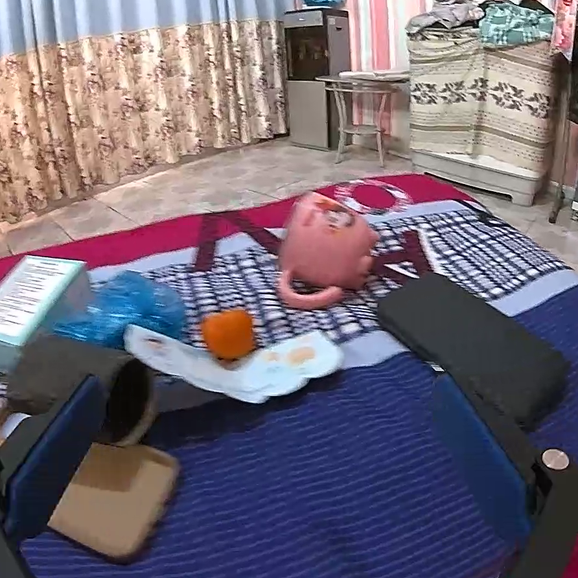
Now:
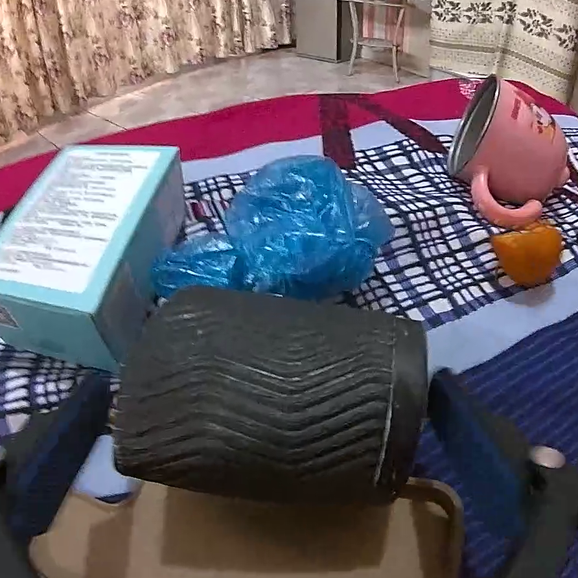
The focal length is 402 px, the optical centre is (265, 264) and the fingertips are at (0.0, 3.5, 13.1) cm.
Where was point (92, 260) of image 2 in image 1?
[24, 322]
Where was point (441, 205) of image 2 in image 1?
[253, 295]
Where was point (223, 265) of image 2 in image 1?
[83, 329]
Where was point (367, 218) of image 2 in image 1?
[168, 306]
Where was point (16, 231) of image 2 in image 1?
out of view
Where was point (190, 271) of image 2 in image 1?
[67, 331]
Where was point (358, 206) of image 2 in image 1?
[158, 300]
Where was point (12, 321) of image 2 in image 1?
out of view
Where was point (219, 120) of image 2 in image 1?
[135, 234]
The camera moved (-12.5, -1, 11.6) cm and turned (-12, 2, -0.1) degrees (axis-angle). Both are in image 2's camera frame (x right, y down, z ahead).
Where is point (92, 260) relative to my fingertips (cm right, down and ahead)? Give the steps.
In image 1: (24, 322)
Lens distortion: too large to triangulate
Estimated depth ≈ 14.2 cm
Right of the camera ≈ -6.5 cm
Down from the camera ≈ -0.1 cm
Offset = (right, down, depth) − fingertips = (-6.5, -0.1, 14.2) − (0.0, 3.5, 13.1) = (-6.5, -3.6, 1.1) cm
Would closing now pinch that exact spot? no
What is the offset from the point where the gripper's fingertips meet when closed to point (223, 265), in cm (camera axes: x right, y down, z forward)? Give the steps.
In image 1: (83, 329)
Lens distortion: too large to triangulate
Estimated depth ≈ 14.8 cm
Right of the camera = (x − centre x) × depth ÷ focal length = (223 − 265) × 14.8 ÷ 402 = -1.5 cm
Down from the camera = (y − centre y) × depth ÷ focal length = (265 − 264) × 14.8 ÷ 402 = 0.0 cm
Offset = (right, down, depth) − fingertips = (-1.5, 0.0, 14.8) − (0.0, 3.5, 13.1) = (-1.5, -3.5, 1.7) cm
Would closing now pinch that exact spot? no
